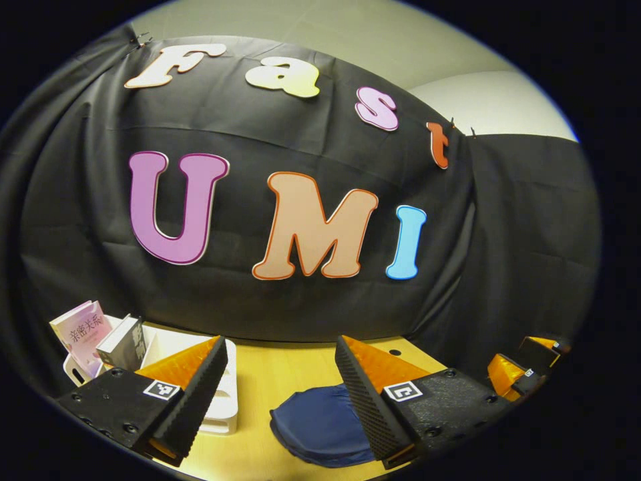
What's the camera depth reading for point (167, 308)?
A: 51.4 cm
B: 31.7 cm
A
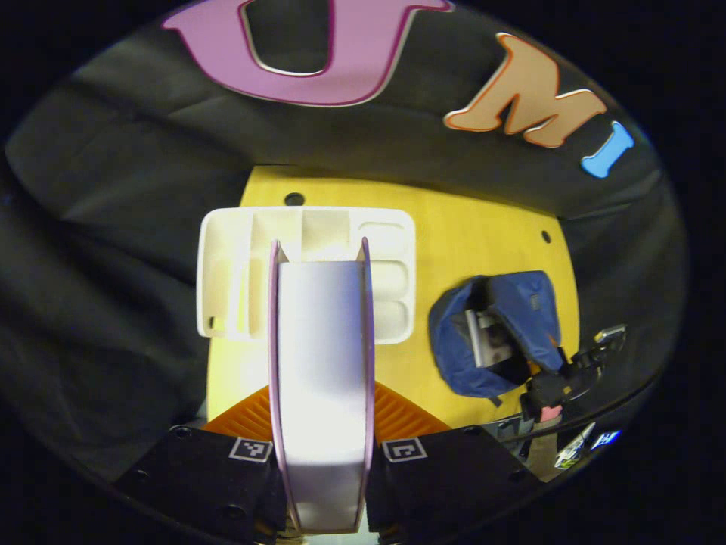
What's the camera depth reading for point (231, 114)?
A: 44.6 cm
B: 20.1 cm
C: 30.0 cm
C
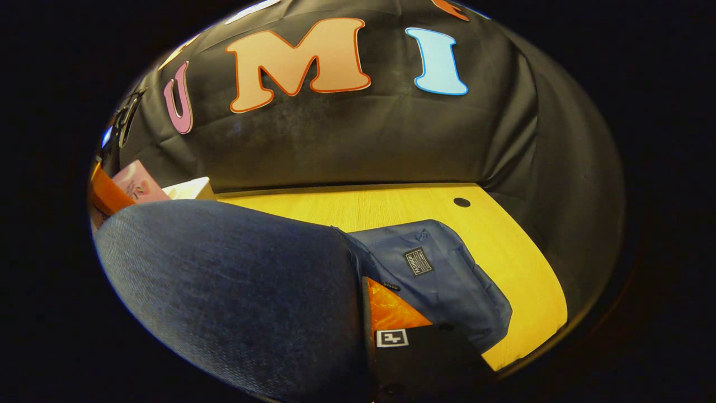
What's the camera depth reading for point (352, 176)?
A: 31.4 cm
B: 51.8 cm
B
